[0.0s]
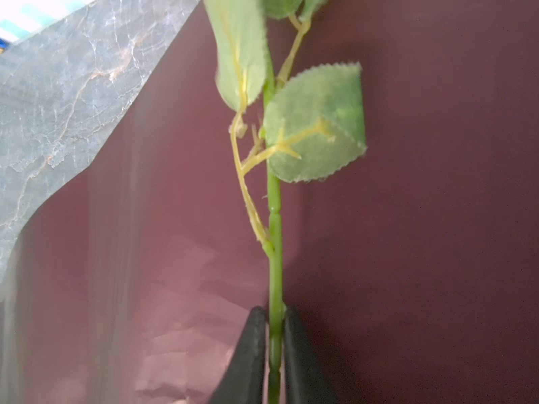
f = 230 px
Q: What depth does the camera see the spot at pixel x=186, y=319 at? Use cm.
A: roughly 12.3 centimetres
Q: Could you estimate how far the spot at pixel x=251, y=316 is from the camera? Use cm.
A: roughly 8.7 centimetres
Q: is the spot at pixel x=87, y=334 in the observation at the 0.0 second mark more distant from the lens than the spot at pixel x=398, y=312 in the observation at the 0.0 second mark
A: yep
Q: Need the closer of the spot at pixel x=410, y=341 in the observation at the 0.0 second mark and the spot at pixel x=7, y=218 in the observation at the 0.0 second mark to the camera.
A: the spot at pixel x=410, y=341 in the observation at the 0.0 second mark
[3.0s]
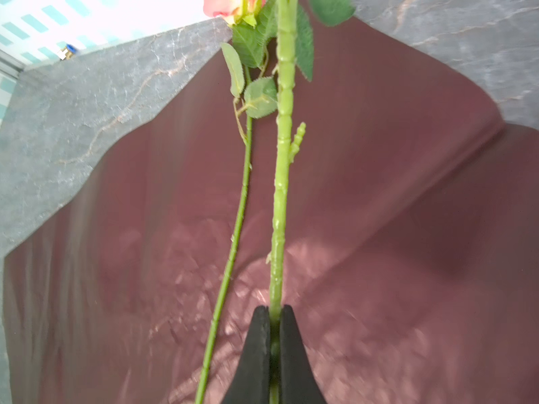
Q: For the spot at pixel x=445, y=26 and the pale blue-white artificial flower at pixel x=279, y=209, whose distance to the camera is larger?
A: the spot at pixel x=445, y=26
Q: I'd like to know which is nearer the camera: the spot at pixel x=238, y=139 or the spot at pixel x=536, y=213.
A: the spot at pixel x=536, y=213
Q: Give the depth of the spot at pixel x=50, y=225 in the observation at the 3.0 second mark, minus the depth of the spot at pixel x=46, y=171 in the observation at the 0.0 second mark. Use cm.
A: 12.2 centimetres
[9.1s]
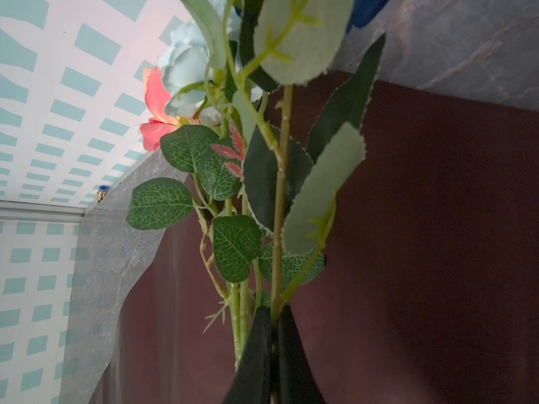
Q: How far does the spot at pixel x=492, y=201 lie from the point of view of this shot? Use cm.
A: roughly 8.3 centimetres
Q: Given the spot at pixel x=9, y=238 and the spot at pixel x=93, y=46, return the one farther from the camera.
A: the spot at pixel x=9, y=238
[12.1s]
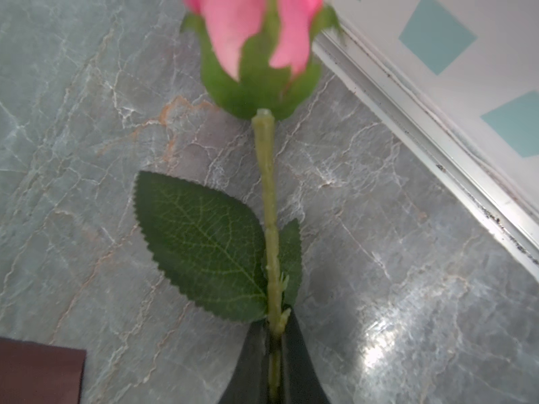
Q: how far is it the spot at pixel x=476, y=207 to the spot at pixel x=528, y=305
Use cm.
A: roughly 4.1 centimetres
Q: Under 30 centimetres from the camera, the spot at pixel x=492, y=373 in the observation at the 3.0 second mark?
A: yep
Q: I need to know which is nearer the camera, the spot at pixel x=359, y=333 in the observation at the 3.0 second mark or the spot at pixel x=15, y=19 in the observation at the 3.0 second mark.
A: the spot at pixel x=359, y=333 in the observation at the 3.0 second mark
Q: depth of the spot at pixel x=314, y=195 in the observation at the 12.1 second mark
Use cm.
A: roughly 10.1 centimetres
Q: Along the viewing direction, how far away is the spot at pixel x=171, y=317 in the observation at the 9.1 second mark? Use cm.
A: roughly 23.0 centimetres
